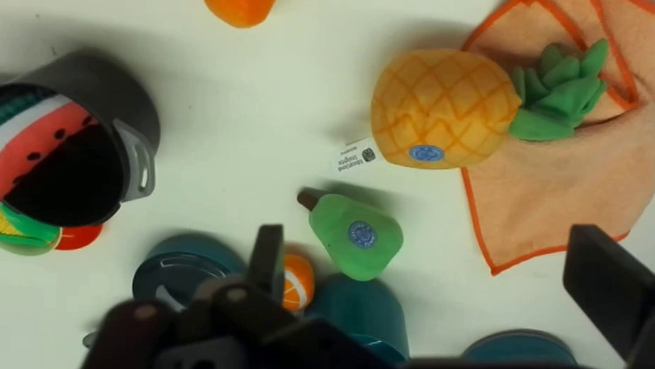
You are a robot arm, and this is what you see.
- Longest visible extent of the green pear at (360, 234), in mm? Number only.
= 98
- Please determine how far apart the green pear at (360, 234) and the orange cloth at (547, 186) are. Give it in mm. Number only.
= 160
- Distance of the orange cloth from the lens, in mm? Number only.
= 434
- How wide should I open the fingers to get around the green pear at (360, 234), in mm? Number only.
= 51
